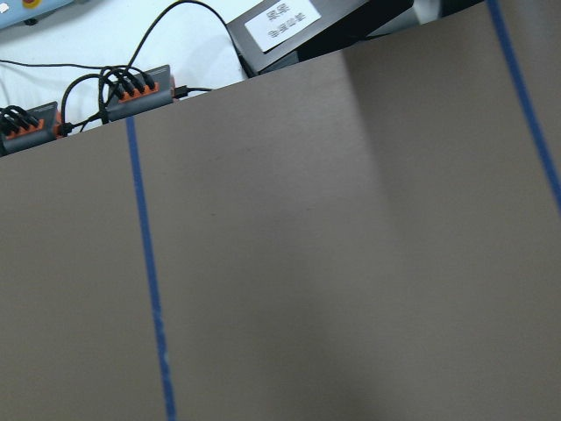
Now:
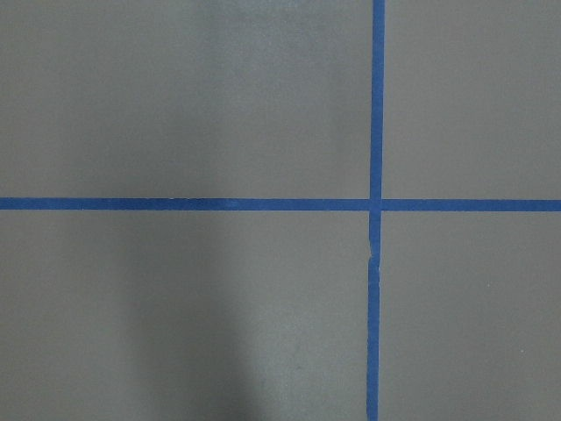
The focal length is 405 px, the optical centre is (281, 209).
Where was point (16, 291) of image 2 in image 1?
out of view
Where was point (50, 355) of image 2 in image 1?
out of view
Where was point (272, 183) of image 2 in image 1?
[422, 401]
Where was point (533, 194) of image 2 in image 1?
out of view
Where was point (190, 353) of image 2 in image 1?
out of view
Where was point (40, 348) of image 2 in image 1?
out of view
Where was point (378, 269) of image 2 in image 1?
out of view
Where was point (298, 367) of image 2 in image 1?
out of view
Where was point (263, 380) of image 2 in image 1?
out of view
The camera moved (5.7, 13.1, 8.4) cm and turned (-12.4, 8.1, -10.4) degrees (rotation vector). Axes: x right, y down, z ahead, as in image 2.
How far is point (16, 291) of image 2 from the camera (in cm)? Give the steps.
In image 1: out of view, so can't triangulate
Estimated depth ≈ 33.7 cm
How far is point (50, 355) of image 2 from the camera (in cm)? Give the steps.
In image 1: out of view, so can't triangulate
Estimated depth ≈ 34.0 cm
